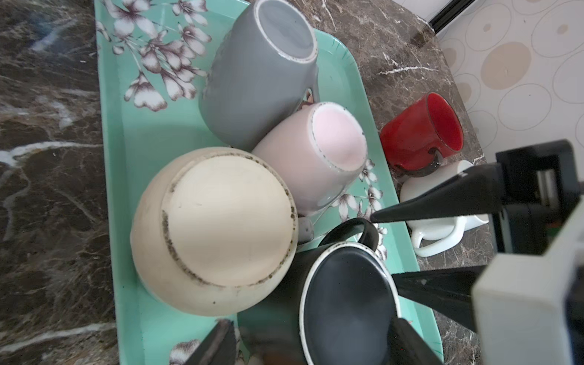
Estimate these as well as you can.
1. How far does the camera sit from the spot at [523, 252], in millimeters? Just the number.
110
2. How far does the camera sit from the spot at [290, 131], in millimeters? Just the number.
171
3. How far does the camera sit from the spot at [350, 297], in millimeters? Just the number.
146
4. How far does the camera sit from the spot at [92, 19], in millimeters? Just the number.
226
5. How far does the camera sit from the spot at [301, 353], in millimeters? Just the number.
125
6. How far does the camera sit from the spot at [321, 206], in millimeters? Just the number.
193
